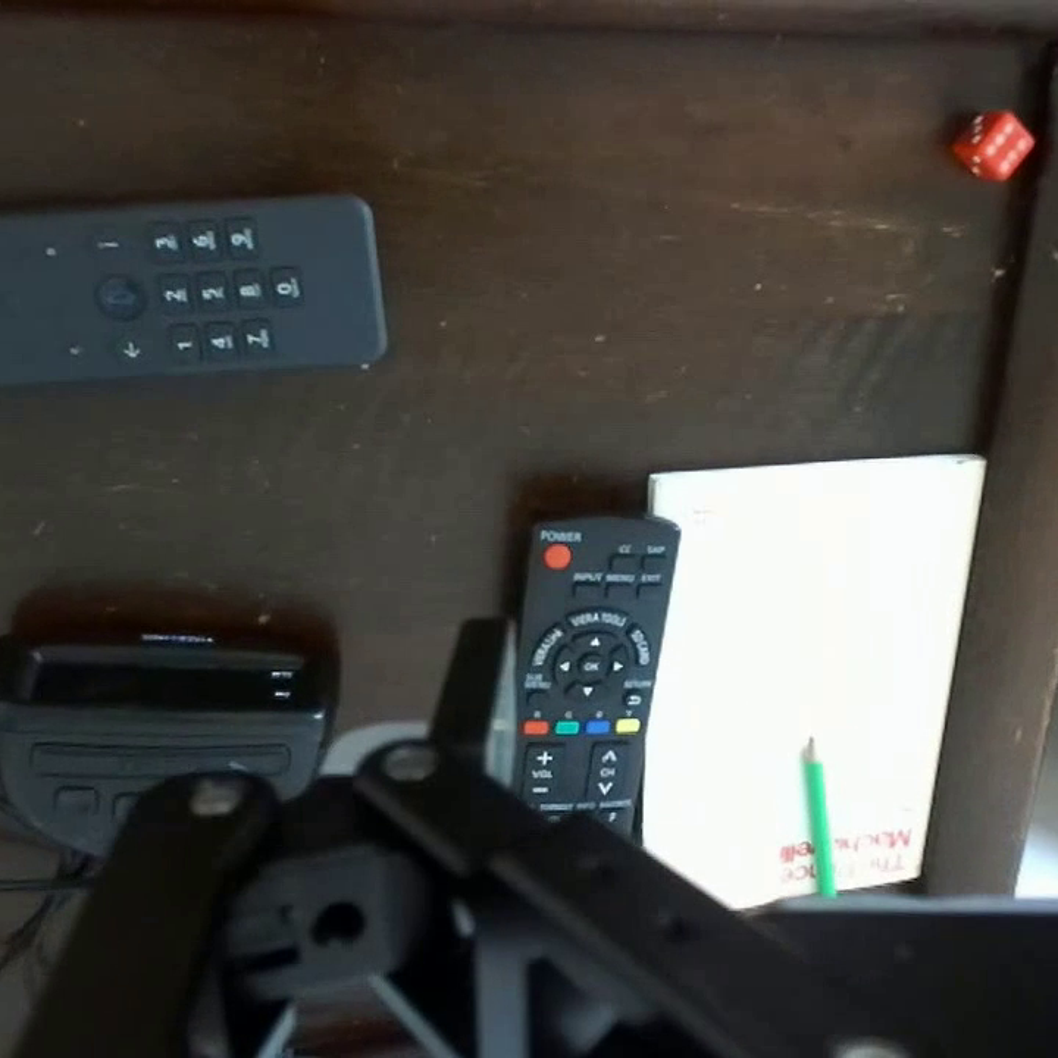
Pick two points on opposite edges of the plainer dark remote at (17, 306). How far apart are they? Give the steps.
Actual size ≈ 4.3 cm
Edge pixels: (11, 212), (22, 384)
Size in the image = √((22 − 11)² + (384 − 212)²) = 172 px
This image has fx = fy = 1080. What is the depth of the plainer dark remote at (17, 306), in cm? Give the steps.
Distance = focal length × actual size ÷ size in the image = 1080 × 4.3 ÷ 172 = 27.0 cm
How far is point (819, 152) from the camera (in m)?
0.333
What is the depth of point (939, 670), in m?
0.414
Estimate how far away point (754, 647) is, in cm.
39.4
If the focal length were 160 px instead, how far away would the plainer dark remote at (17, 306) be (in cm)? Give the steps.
Distance = focal length × actual size ÷ size in the image = 160 × 4.3 ÷ 172 = 4.0 cm
